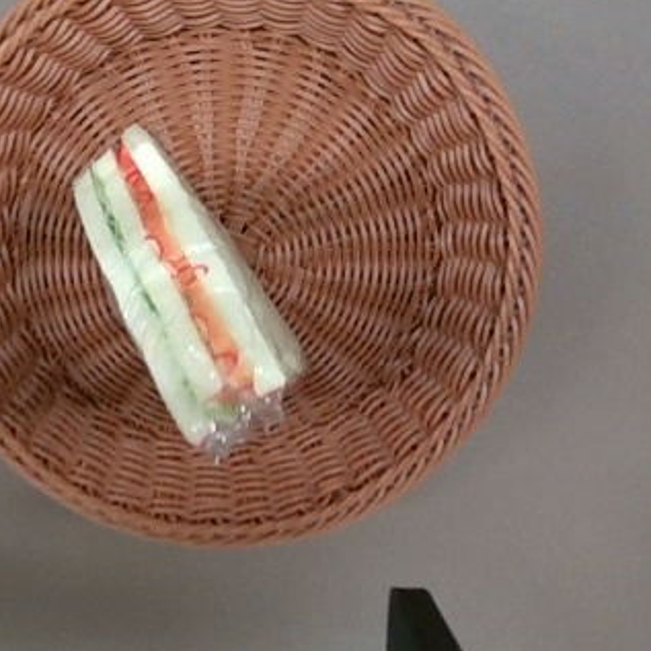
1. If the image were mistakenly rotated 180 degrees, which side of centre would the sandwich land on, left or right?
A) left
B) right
B)
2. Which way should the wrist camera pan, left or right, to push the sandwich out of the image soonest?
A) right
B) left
A)
